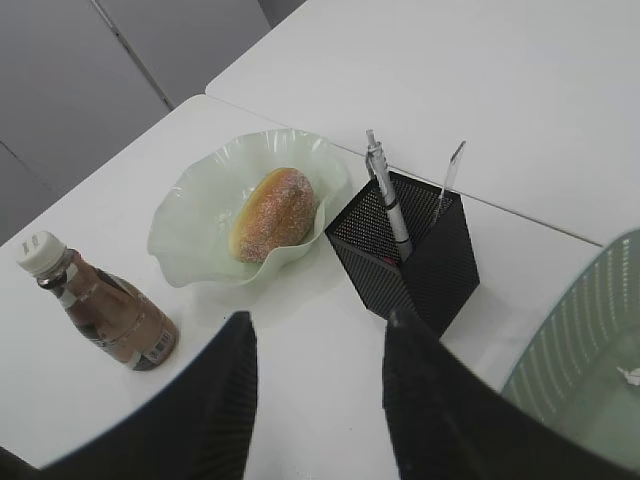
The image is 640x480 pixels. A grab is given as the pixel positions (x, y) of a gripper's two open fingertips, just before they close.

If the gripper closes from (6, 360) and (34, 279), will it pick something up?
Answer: No

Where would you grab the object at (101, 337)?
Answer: [[18, 302], [98, 237]]

